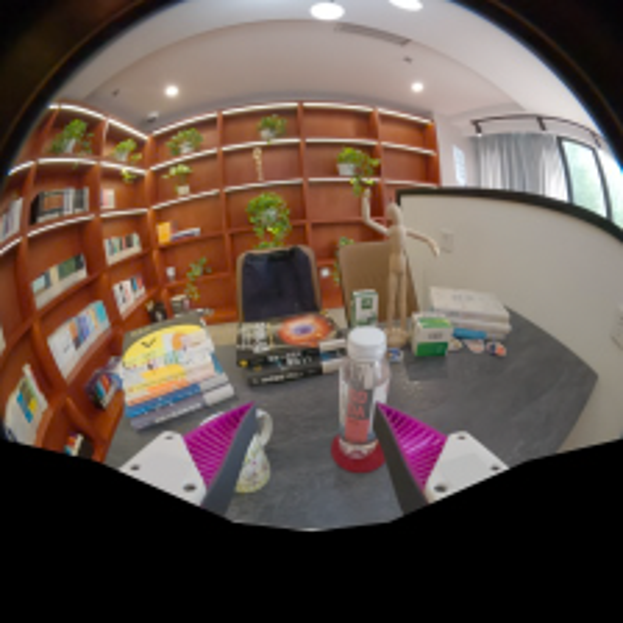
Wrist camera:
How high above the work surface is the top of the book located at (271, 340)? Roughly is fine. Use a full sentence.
Measured up from the work surface, the highest point of the book located at (271, 340) is at 2 in.
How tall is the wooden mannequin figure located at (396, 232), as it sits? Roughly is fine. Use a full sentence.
The wooden mannequin figure located at (396, 232) rises 11 in from the work surface.
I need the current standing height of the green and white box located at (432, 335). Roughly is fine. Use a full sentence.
The green and white box located at (432, 335) stands 3 in high.
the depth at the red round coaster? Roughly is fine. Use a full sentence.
Seen from the camera, the red round coaster lies at a depth of 11 in.
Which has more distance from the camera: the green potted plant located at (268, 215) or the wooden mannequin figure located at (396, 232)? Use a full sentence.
Of the two, the wooden mannequin figure located at (396, 232) and the green potted plant located at (268, 215), the farther is the green potted plant.
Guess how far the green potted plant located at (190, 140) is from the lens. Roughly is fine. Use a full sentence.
The green potted plant located at (190, 140) has a depth from the camera of 66 in.
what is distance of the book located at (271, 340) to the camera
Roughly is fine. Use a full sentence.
The book located at (271, 340) lies at roughly 21 in from the camera.
